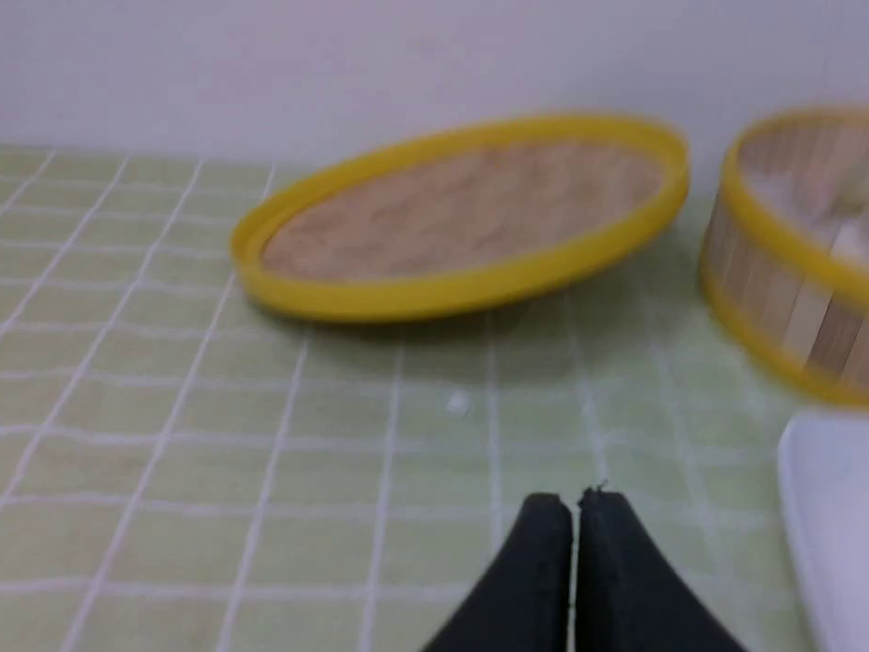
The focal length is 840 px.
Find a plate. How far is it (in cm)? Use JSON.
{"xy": [420, 296], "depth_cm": 35.7}
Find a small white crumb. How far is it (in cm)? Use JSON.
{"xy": [461, 403], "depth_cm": 39.4}
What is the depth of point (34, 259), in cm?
43.3
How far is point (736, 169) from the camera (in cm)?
46.6
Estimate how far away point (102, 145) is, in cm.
55.2
